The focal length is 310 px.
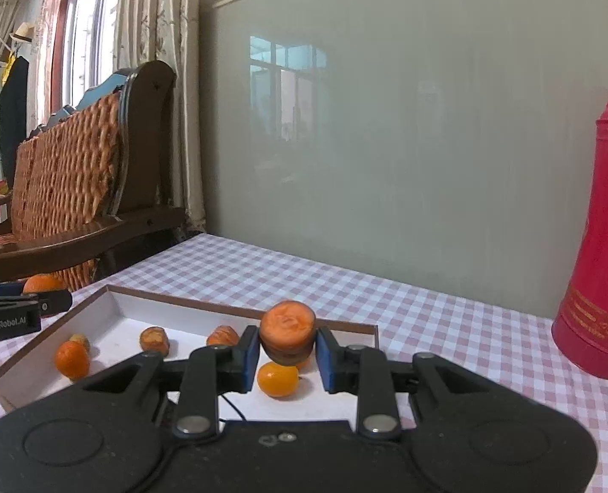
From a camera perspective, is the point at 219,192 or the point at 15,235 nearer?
the point at 219,192

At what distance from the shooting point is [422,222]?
47.5cm

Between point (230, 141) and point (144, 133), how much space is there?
18.6 centimetres

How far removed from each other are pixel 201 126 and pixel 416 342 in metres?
0.620

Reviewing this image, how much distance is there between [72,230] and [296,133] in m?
0.460

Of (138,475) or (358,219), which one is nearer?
(138,475)

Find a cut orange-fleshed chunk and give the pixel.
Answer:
(287, 329)

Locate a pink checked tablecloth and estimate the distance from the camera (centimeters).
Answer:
(444, 310), 40.1 centimeters

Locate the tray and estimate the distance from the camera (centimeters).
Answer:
[40,344], 23.3 centimeters

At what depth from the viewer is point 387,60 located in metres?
0.424

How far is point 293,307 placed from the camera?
0.450ft

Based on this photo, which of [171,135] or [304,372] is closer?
[304,372]

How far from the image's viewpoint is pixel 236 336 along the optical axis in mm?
313

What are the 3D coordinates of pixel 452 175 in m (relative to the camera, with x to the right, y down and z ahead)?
(0.221, -0.106, 0.428)

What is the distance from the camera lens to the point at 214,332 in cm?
30.5

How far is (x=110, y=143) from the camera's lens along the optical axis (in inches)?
21.80

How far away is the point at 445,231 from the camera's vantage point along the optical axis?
18.04 inches

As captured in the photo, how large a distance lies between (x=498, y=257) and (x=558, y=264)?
0.338ft

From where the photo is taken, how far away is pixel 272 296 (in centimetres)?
43.5

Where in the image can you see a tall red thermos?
[606,234]

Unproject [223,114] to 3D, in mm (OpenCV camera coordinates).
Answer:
(-168, -283, 623)
